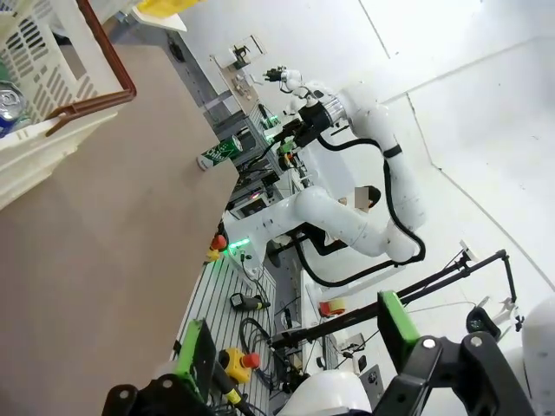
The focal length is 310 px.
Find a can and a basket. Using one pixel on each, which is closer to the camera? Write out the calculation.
Can: at (230, 146), depth ≈ 86.5 cm
Basket: at (43, 68), depth ≈ 30.0 cm
Comparison: 30.0 < 86.5
Answer: basket
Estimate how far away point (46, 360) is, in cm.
26.6
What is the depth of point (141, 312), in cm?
45.6
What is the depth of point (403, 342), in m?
0.10
